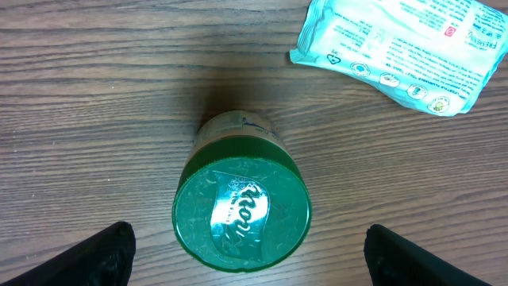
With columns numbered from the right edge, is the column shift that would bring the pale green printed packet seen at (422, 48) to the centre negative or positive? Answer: Positive.
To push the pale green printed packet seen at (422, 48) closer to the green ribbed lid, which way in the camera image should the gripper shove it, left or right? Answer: Left.
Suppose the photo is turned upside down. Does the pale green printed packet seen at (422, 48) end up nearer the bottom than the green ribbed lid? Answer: Yes.
